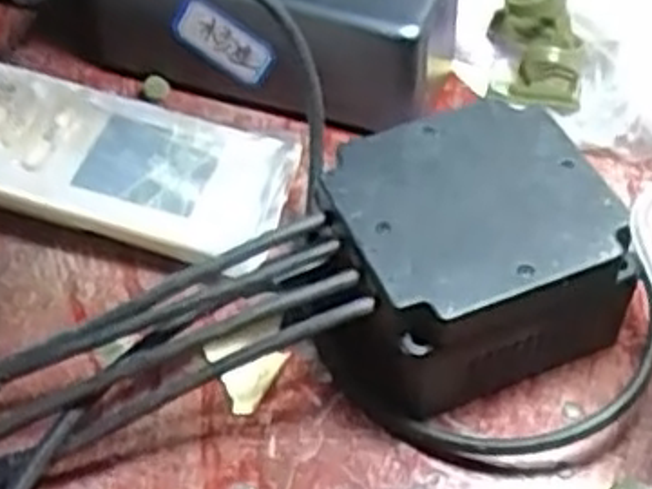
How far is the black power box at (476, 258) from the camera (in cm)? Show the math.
Endpoints: (476, 101), (476, 399)
True span ≈ 9.2 cm
Span in the image = 399 − 101 = 298 px
Focal length ≈ 1090 px
Depth = focal length × true span / span in the image = 1090 × 9.2 / 298 = 33.7 cm
